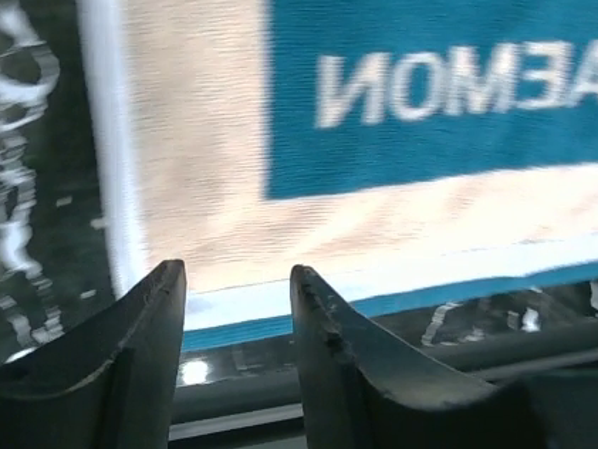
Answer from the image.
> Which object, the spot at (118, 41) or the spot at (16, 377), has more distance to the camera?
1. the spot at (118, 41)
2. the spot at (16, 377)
1
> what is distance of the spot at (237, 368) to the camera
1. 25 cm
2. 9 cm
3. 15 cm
1
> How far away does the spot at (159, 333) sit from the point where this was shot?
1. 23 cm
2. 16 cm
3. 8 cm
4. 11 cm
4
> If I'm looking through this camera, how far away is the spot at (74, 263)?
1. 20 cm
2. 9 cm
1
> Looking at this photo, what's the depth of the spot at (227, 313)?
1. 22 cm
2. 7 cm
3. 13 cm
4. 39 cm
1
